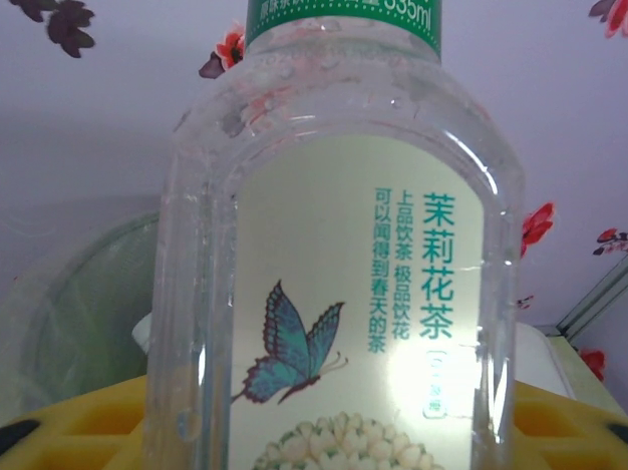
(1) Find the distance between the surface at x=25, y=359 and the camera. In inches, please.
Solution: ~7.8in
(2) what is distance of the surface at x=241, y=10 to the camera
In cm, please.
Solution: ~32.4cm
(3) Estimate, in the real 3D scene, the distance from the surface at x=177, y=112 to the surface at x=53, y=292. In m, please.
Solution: ~0.199m
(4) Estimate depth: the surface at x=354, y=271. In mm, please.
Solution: ~56mm
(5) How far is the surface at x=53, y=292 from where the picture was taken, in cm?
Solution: ~23.3cm
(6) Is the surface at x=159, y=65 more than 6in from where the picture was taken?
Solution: Yes
